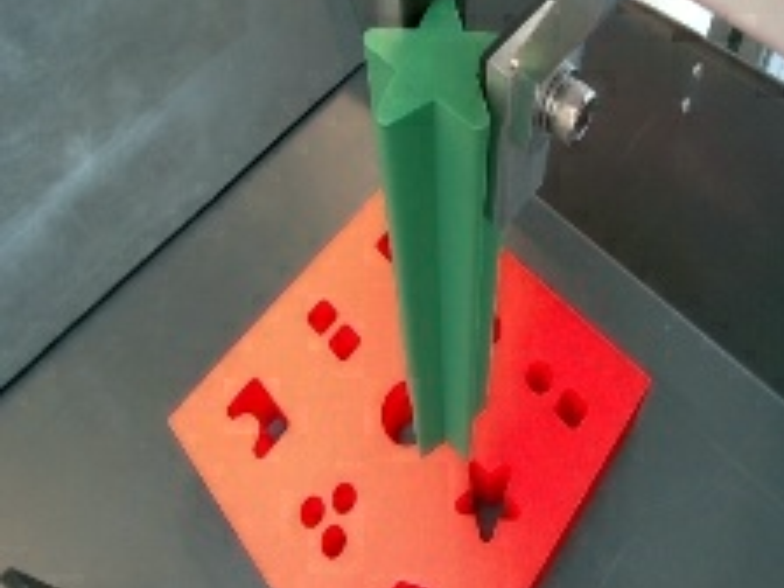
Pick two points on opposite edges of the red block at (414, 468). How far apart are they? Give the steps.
True size ≈ 23.0 cm
Endpoints: (253, 328), (538, 577)
Size in pixels = √((538 − 253)² + (577 − 328)²) = 378 px
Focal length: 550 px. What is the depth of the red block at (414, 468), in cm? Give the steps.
Depth = focal length × true size ÷ size in pixels = 550 × 23.0 ÷ 378 = 33.5 cm
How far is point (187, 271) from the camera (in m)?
0.483
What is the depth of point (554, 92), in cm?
11.3
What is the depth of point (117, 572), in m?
0.373
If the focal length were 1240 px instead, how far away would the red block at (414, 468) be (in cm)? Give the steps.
Depth = focal length × true size ÷ size in pixels = 1240 × 23.0 ÷ 378 = 75.4 cm
